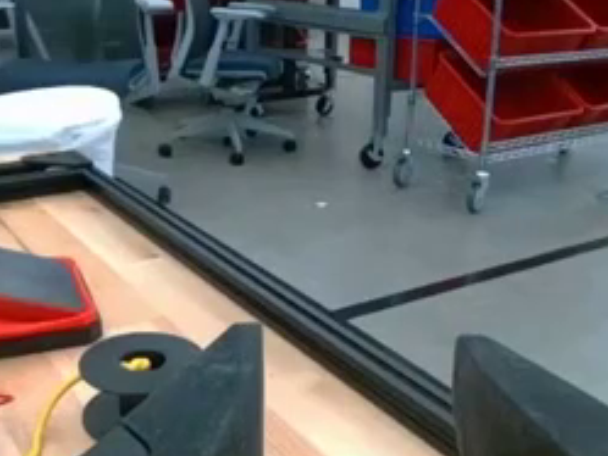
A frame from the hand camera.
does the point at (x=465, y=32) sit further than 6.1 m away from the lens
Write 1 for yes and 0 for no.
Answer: 0
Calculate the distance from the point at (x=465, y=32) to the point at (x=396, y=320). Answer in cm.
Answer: 140.1 cm.
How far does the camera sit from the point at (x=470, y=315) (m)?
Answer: 2.276 m.
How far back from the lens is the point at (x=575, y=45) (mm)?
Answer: 3244 mm.
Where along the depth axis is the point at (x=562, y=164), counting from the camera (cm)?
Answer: 378.4 cm.
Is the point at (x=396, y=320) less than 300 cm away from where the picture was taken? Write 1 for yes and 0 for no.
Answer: 1
